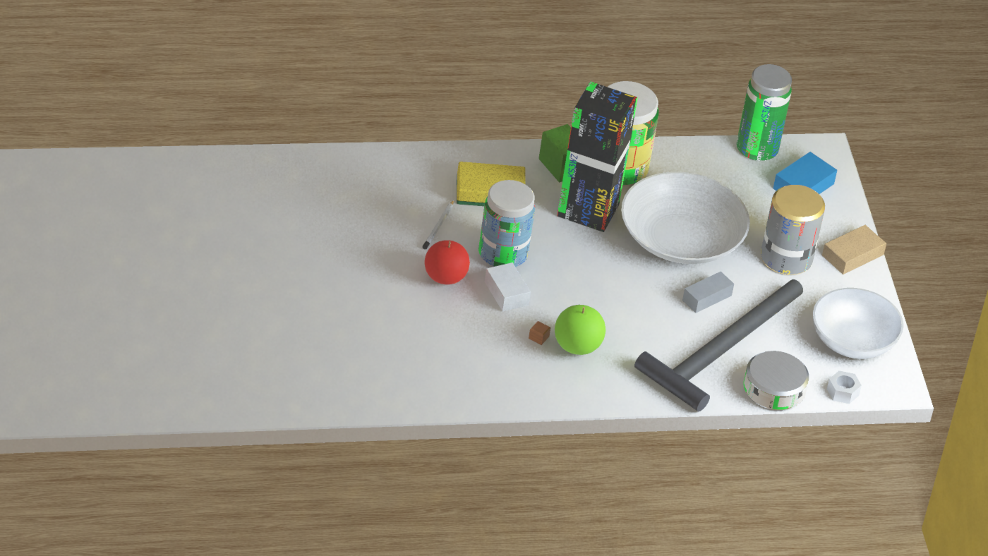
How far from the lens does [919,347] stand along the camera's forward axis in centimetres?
615.7

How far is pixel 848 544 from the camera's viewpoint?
580.3 cm

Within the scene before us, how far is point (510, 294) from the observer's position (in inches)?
189.71

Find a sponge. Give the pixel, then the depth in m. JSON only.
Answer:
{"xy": [482, 180], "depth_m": 4.977}

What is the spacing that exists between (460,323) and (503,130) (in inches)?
66.25

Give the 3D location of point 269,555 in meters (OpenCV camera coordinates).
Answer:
(-0.358, 0.442, 5.655)

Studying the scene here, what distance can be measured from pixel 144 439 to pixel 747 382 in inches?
31.84

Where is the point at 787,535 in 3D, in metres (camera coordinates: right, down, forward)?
(0.479, 0.422, 5.803)

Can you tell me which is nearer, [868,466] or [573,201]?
[573,201]

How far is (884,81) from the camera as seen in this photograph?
6.669 metres

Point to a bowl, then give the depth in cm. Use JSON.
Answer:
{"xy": [857, 322], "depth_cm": 488.1}

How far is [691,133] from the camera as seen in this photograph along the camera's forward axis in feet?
21.336

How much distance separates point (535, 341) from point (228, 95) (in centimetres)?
179.0

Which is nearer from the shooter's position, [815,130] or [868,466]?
[868,466]

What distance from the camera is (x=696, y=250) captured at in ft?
16.253

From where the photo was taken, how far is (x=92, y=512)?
18.642 ft

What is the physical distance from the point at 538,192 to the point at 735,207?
279 millimetres

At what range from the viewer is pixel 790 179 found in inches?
198.68

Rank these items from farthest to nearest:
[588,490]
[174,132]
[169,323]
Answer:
[174,132] → [588,490] → [169,323]
